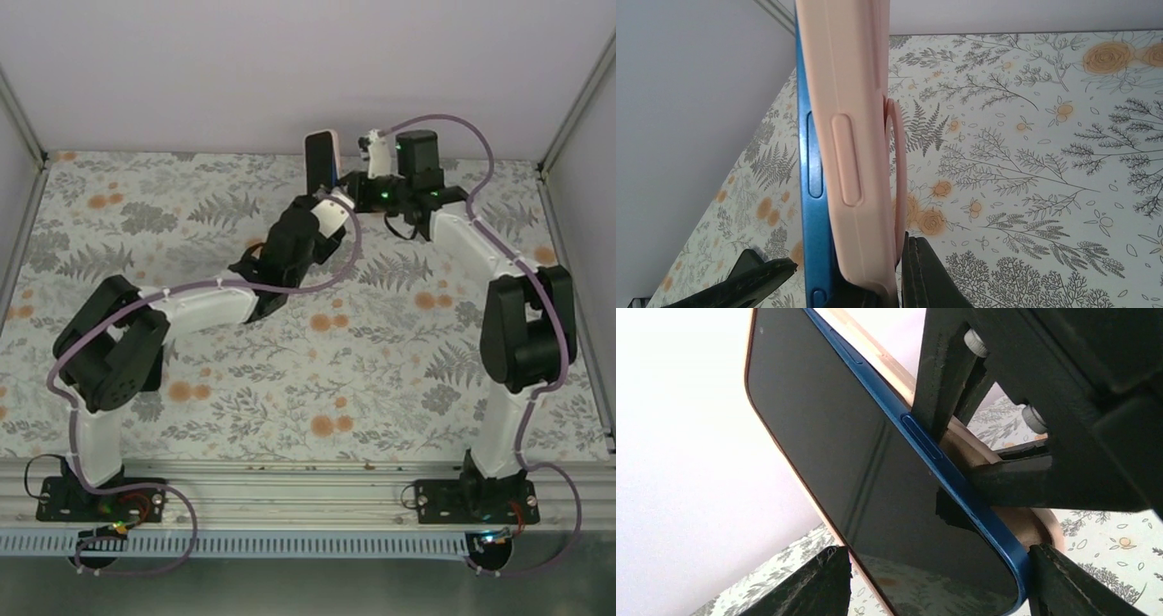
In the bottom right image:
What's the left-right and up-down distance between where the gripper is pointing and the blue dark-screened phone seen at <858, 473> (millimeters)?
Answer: That's 29 mm left and 10 mm up.
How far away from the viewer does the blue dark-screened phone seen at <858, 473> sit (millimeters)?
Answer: 121 mm.
